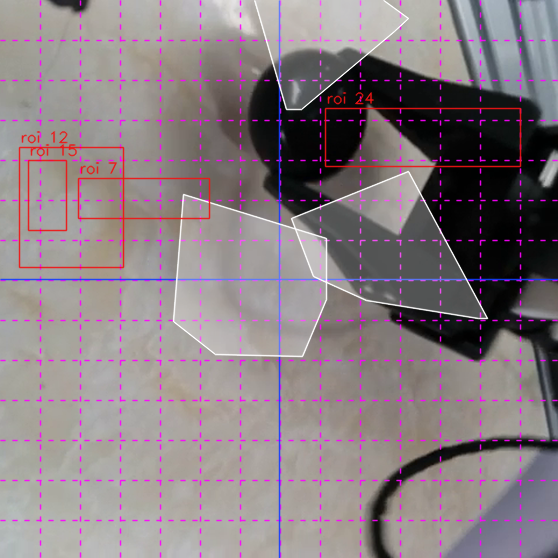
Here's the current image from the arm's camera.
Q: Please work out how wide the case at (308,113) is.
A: 4.3 centimetres
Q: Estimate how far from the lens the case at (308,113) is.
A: 19.8 centimetres
